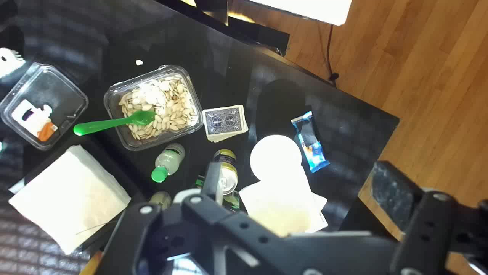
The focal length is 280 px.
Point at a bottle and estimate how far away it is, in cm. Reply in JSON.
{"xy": [170, 157], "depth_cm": 55.7}
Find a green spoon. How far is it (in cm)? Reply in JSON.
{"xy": [141, 117], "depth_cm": 59.5}
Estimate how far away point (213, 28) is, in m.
0.617
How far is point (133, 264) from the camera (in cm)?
8.1
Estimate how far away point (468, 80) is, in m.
1.482
